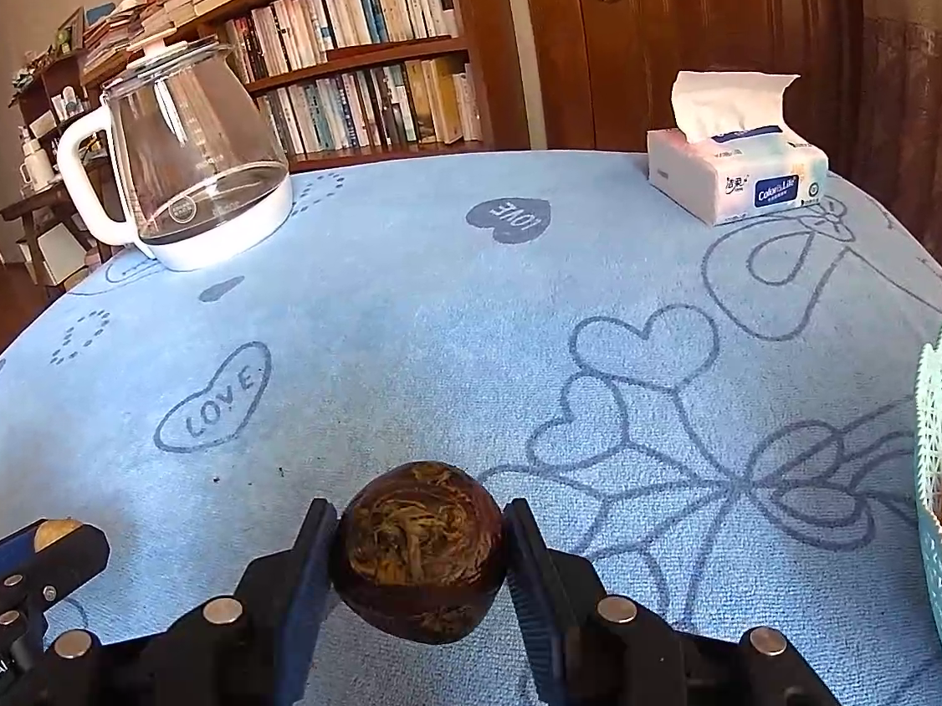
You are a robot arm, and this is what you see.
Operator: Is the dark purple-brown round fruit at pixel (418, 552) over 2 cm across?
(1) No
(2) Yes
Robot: 2
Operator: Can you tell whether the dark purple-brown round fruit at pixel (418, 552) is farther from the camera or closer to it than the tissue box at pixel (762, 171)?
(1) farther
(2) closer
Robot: 2
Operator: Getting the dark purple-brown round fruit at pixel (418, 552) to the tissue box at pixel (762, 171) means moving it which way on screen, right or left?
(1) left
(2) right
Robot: 2
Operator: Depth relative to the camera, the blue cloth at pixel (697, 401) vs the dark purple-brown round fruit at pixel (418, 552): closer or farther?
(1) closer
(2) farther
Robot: 2
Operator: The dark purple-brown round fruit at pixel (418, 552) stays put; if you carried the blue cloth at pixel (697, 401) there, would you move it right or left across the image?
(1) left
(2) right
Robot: 1
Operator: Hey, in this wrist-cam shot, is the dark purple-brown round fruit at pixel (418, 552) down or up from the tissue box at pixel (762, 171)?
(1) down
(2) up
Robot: 1
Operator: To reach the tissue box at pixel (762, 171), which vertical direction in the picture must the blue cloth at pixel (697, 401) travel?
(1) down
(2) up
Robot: 2
